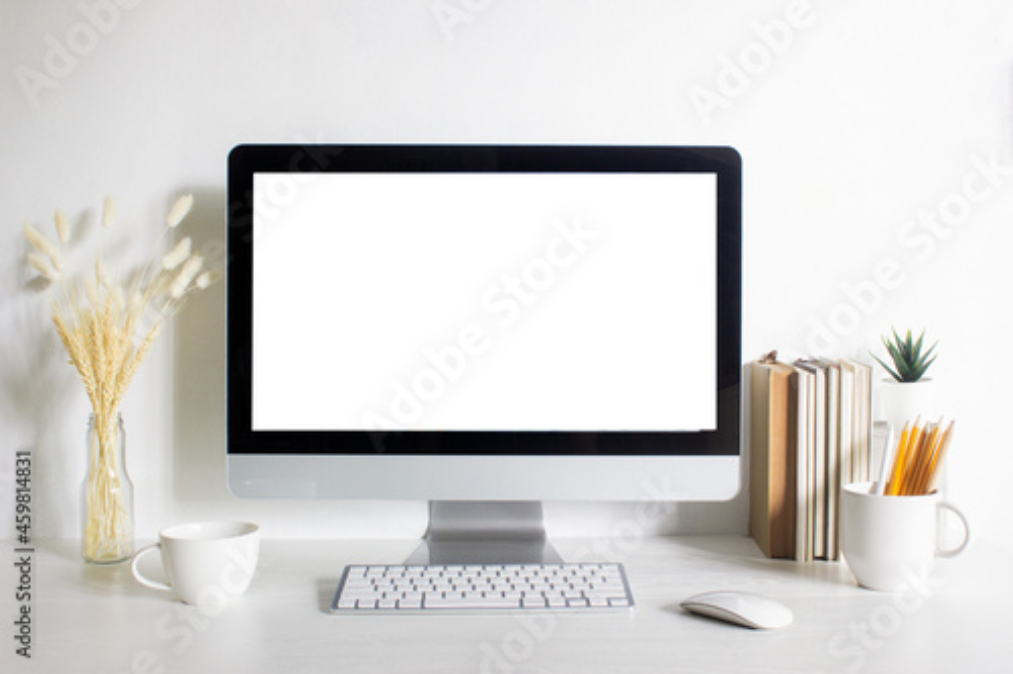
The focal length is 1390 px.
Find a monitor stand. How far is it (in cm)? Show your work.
Pixel: (485, 535)
Opposite edges: (426, 535), (546, 535)
Size in pixels = 546 - 426 = 120 px
Real size: about 12.9 cm
Distance from the camera = focal length * real size / size in pixels = 1390 * 12.9 / 120 = 149.4 cm
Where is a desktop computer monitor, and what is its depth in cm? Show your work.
Pixel: (483, 324)
Opposite edges: (227, 320), (738, 324)
Size in pixels = sqrt((738 - 227)^2 + (324 - 320)^2) = 511 px
Real size: about 52.1 cm
Distance from the camera = focal length * real size / size in pixels = 1390 * 52.1 / 511 = 141.7 cm
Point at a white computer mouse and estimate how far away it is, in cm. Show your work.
Pixel: (740, 610)
Opposite edges: (683, 602), (791, 616)
Size in pixels = sqrt((791 - 683)^2 + (616 - 602)^2) = 109 px
Real size: about 9.7 cm
Distance from the camera = focal length * real size / size in pixels = 1390 * 9.7 / 109 = 123.7 cm
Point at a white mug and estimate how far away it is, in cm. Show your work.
Pixel: (894, 535)
Opposite edges: (841, 529), (967, 543)
Size in pixels = sqrt((967 - 841)^2 + (543 - 529)^2) = 127 px
Real size: about 12.1 cm
Distance from the camera = focal length * real size / size in pixels = 1390 * 12.1 / 127 = 132.4 cm
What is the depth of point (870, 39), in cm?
155.1
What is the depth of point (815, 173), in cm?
155.2
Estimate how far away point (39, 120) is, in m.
1.540
